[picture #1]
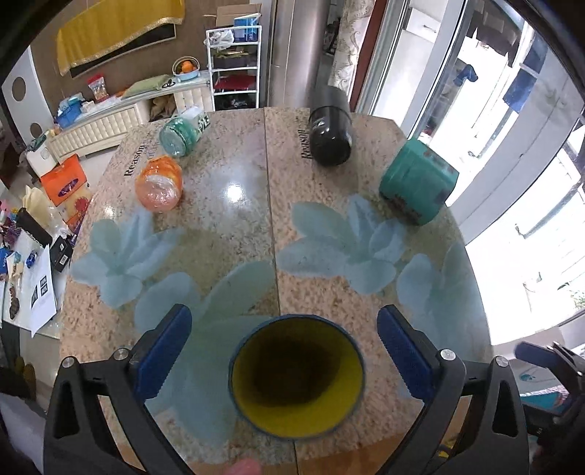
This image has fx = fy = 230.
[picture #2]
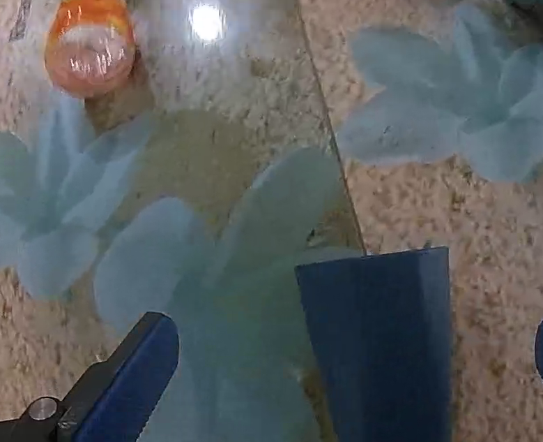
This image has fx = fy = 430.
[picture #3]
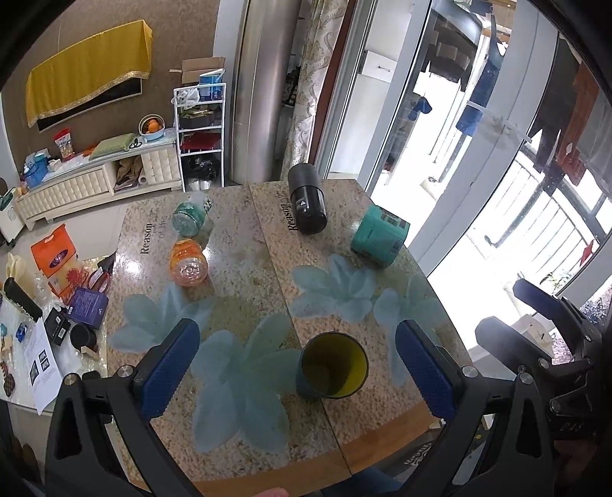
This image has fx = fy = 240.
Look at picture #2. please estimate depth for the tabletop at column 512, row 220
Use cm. Approximately 24.2 cm.
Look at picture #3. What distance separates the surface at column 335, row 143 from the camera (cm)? Approximately 162.4 cm.
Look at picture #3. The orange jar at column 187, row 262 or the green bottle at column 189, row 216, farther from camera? The green bottle.
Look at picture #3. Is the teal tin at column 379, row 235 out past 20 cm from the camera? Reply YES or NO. YES.
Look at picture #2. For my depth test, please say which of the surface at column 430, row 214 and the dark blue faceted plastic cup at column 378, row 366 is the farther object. The surface at column 430, row 214.
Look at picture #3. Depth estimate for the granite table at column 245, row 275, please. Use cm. Approximately 40.9 cm.
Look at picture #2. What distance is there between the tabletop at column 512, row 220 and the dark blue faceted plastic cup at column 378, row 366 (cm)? Approximately 14.2 cm.
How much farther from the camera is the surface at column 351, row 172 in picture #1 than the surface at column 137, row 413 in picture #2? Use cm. 24.9 cm.
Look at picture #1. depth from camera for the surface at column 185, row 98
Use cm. Approximately 124.8 cm.
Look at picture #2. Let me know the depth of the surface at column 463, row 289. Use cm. Approximately 23.6 cm.
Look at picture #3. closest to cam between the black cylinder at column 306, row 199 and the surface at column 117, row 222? The black cylinder at column 306, row 199.
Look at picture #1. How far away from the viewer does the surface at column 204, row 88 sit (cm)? Approximately 121.7 cm.
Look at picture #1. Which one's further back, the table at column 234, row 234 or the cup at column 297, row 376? The table.
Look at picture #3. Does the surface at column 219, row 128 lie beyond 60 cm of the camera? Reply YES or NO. YES.
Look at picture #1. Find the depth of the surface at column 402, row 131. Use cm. Approximately 44.3 cm.
